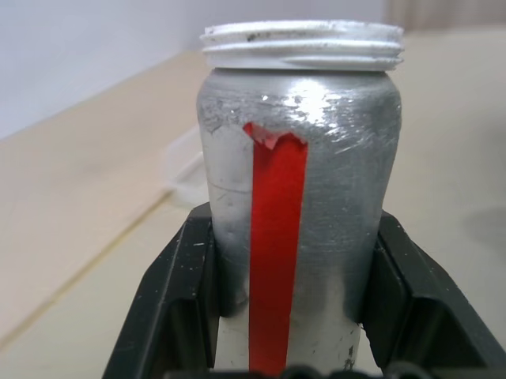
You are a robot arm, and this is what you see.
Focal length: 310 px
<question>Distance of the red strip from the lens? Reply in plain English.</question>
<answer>Judging by eye, the red strip is 56 mm from the camera.</answer>
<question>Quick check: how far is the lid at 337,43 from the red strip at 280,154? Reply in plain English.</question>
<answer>A string stretched from the lid at 337,43 to the red strip at 280,154 would measure 22 mm.</answer>
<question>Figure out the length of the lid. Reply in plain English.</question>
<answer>The actual length of the lid is close to 38 mm.</answer>
